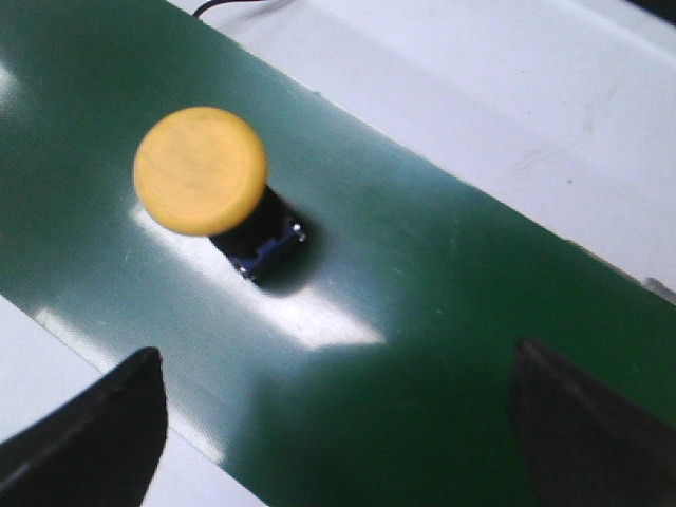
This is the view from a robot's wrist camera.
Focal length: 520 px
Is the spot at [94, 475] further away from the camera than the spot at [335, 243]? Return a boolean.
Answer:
False
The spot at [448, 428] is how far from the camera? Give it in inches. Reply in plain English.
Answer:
The spot at [448, 428] appears at a camera distance of 7.7 inches.
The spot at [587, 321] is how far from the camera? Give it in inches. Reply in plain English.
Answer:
From the look of it, the spot at [587, 321] is 8.0 inches from the camera.
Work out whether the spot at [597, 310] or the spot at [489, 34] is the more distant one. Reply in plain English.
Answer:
Of the spot at [597, 310] and the spot at [489, 34], the one with the larger depth is the spot at [489, 34].
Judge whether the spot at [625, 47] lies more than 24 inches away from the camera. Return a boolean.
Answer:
False
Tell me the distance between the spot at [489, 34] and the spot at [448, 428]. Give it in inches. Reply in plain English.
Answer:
The direct distance between the spot at [489, 34] and the spot at [448, 428] works out to 9.0 inches.
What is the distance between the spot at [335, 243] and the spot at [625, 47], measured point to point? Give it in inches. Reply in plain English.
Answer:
A straight line from the spot at [335, 243] to the spot at [625, 47] would be 8.8 inches long.
